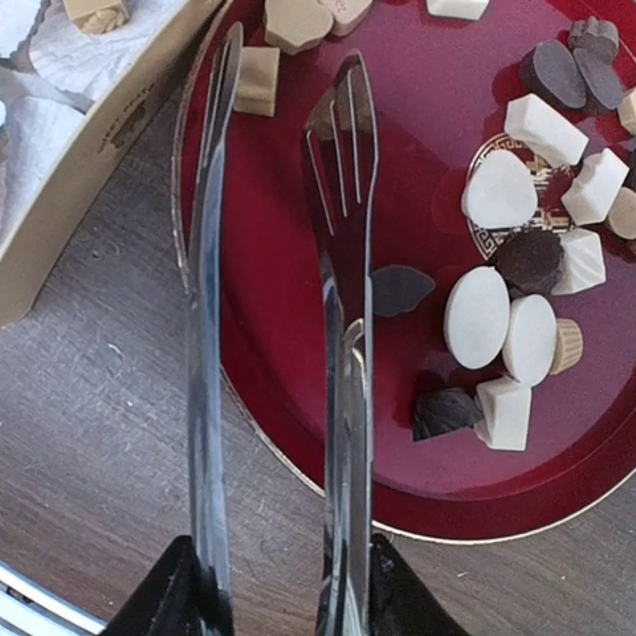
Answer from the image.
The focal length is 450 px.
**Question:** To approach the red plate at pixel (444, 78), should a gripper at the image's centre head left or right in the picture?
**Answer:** Right

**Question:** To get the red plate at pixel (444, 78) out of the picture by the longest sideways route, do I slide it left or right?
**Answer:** Left

